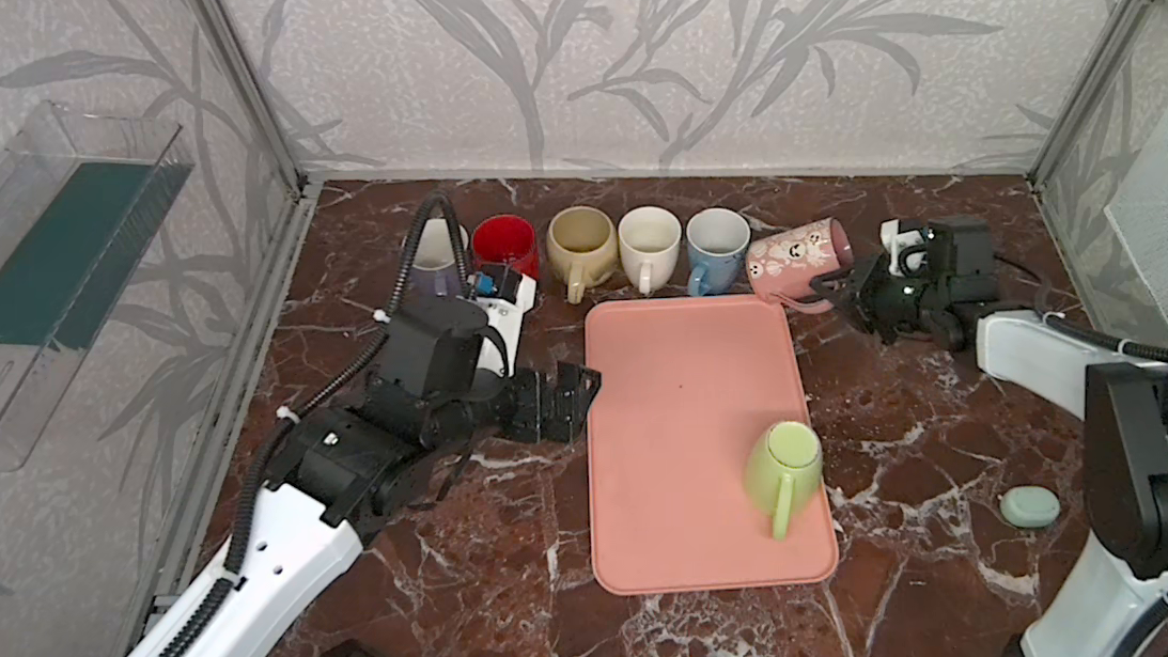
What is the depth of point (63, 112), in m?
0.771
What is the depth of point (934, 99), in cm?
118.4
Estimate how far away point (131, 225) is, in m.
0.699
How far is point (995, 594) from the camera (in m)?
0.841
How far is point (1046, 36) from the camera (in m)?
1.101
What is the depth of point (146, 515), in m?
0.915
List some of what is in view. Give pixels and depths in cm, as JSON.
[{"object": "beige speckled round mug", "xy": [577, 240], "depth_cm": 110.6}]
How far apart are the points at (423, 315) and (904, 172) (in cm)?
94.2
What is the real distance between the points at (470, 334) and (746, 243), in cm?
54.0
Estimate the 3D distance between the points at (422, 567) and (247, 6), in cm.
74.5
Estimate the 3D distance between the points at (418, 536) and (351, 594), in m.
0.087
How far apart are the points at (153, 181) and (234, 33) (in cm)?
39.9
